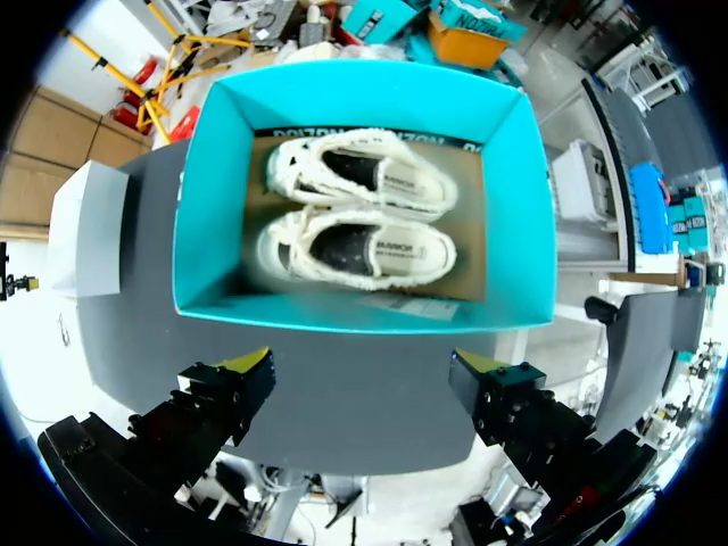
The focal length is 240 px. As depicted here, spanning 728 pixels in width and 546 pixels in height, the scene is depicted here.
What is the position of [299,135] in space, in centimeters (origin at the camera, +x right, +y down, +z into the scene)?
(-10.3, -21.5, 33.4)

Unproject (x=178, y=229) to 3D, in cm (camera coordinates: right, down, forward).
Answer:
(-19.1, -4.2, 19.2)

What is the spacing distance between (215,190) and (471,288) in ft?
1.26

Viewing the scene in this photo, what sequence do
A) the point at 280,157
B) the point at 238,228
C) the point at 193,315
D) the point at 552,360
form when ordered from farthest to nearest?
the point at 552,360 > the point at 238,228 > the point at 280,157 > the point at 193,315

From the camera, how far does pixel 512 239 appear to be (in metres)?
0.27

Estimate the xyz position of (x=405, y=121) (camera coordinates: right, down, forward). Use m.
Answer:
(0.059, -0.213, 0.293)

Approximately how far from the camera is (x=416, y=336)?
1.150ft

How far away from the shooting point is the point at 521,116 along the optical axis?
0.21m

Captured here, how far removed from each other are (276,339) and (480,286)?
0.33 meters

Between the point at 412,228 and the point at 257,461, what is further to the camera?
the point at 257,461

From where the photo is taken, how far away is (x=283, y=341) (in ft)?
1.15

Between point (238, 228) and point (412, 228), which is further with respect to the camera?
point (238, 228)

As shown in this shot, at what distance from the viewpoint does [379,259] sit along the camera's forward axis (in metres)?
0.30

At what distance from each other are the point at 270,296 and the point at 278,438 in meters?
0.29

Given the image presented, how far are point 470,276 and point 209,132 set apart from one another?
0.41 metres

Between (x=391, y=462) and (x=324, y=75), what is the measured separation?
2.055 feet

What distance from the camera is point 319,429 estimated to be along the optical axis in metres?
0.35

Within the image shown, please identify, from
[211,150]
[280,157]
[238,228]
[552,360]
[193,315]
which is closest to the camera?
[193,315]

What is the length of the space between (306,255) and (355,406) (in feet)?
0.86

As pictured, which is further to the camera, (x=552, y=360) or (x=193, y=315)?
(x=552, y=360)

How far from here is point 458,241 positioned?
340mm

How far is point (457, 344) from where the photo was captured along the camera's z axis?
1.152ft

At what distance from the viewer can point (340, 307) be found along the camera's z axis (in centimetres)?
25.8
